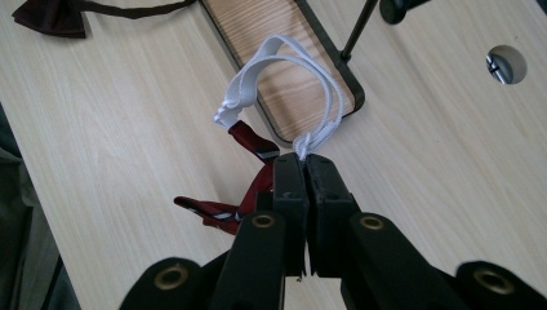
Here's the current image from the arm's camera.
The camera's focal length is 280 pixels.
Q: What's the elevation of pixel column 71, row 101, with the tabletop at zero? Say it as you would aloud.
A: zero centimetres
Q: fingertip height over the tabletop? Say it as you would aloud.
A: eighteen centimetres
